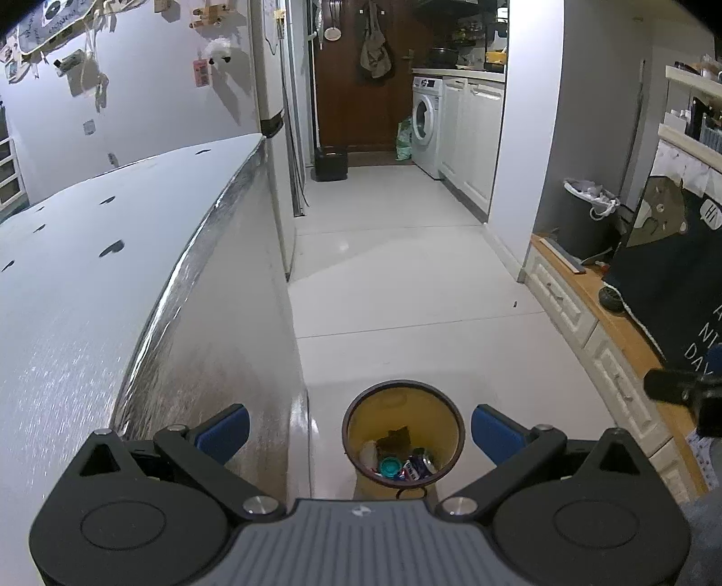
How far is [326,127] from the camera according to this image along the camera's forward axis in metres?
2.701

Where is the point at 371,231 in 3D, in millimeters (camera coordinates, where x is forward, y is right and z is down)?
(1785, 61, -536)

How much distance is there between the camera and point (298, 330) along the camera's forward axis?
1234mm

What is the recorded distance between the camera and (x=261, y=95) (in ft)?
2.913

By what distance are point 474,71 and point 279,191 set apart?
1.312 m

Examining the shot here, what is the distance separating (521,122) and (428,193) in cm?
110.6

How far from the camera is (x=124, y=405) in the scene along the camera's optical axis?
117mm

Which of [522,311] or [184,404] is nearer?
[184,404]

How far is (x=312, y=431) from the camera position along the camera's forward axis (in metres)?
0.929

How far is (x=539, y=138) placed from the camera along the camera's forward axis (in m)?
1.047

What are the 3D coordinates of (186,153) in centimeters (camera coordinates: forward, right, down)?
(48.0, -31.0, -31.4)

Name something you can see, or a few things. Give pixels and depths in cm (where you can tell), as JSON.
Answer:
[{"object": "small yellow bin", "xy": [403, 422], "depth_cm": 81.4}, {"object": "low wooden-topped cabinet", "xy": [623, 334], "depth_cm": 82.9}, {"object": "dark cloth", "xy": [668, 271]}, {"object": "foil-covered table", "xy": [113, 293], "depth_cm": 17.4}, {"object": "washing machine", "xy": [427, 122], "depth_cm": 219.2}, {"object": "grey lined bin", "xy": [587, 217], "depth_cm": 100.0}]

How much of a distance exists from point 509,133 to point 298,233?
1.224m

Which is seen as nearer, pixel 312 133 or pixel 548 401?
pixel 548 401

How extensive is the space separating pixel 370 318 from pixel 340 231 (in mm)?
733

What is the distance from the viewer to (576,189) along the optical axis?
1.018 metres

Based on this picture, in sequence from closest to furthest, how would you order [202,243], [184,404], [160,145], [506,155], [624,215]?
[184,404] → [202,243] → [160,145] → [624,215] → [506,155]

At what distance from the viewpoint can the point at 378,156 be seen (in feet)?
9.380
